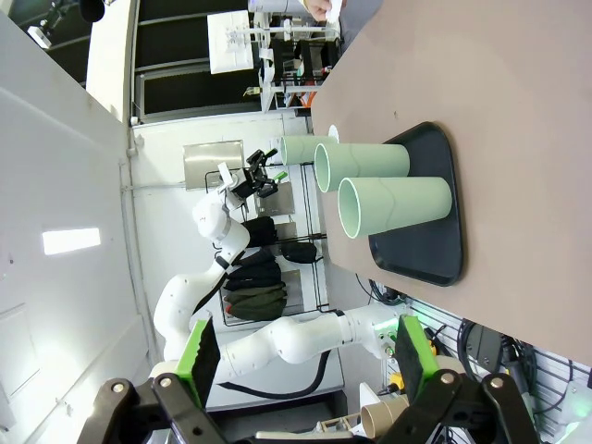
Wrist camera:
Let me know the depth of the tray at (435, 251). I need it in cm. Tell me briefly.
The tray at (435, 251) has a depth from the camera of 53.8 cm.
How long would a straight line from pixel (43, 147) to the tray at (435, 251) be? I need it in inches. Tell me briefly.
The distance separating pixel (43, 147) and the tray at (435, 251) is roughly 95.3 in.
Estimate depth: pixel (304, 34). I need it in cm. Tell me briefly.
Measured from the camera, pixel (304, 34) is 282.1 cm away.
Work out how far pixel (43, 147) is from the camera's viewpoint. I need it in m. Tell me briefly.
The camera is separated from pixel (43, 147) by 1.791 m.
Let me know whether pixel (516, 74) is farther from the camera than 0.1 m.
yes
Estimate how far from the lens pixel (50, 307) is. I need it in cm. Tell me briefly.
In camera coordinates, pixel (50, 307) has a depth of 176.7 cm.
